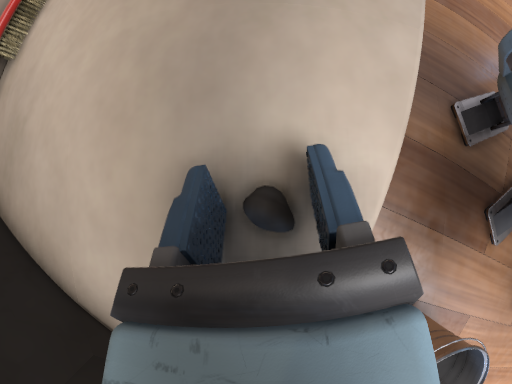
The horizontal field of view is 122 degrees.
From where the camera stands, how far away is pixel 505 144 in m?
0.451

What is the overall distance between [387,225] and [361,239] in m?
0.540

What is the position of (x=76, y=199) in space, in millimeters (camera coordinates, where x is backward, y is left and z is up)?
(-171, 158, -7)

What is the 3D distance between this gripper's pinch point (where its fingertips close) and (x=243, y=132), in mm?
38

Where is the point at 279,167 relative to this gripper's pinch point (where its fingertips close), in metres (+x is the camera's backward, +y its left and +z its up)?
(-0.014, -0.011, 0.009)

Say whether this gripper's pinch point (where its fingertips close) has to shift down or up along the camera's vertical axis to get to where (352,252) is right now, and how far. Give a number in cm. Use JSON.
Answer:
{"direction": "down", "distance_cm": 2.3}

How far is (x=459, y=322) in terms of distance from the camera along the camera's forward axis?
0.477 meters

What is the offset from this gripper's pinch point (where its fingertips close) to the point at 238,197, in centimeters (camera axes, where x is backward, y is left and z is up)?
(-1.8, 1.4, -0.9)

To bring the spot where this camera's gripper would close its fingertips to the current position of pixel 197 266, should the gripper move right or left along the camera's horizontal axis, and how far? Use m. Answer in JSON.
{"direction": "left", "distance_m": 0.021}

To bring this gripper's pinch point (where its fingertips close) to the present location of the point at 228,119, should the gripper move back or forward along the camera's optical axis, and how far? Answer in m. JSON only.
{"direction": "forward", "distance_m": 0.018}

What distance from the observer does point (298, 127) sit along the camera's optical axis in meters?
0.143

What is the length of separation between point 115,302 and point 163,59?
0.169m

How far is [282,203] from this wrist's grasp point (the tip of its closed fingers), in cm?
1.7

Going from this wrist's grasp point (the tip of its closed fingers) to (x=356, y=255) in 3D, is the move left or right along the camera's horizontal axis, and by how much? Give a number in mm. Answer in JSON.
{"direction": "right", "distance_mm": 25}

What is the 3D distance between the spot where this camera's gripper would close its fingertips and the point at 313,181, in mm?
34

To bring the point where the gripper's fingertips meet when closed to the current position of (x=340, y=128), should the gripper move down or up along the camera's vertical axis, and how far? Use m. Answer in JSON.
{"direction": "up", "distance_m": 0.034}

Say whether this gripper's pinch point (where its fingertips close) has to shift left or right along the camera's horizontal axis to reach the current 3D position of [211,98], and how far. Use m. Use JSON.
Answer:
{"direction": "left", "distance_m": 0.033}

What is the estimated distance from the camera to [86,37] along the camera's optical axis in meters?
0.174

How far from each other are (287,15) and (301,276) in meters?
0.173

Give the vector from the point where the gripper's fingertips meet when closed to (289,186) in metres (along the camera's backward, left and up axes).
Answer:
(-0.013, -0.017, -0.002)
